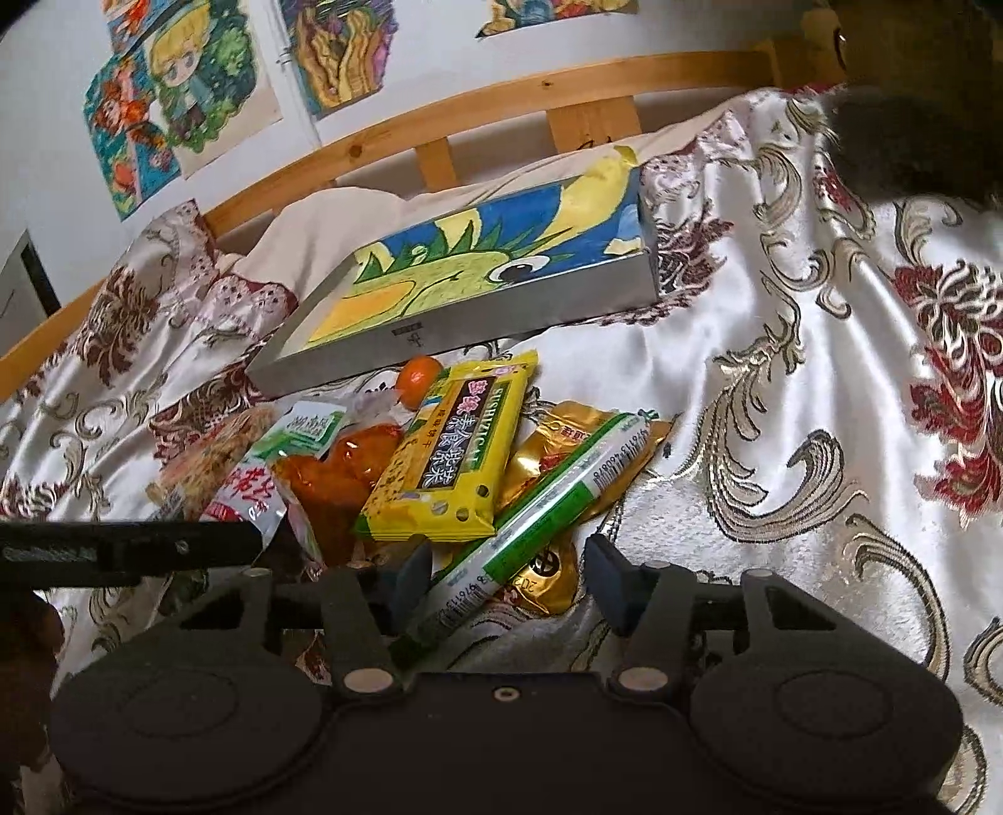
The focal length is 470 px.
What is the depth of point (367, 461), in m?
0.200
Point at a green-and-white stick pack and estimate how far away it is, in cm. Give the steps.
Location: (552, 508)
Endpoints: (510, 515), (540, 548)
Size in the image = √((540 - 510)² + (548 - 515)²) = 45 px
Real size ≈ 1.5 cm
Depth = focal length × real size / size in the image = 470 × 1.5 / 45 = 15.7 cm
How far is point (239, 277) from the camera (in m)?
0.513
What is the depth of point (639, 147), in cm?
44.7
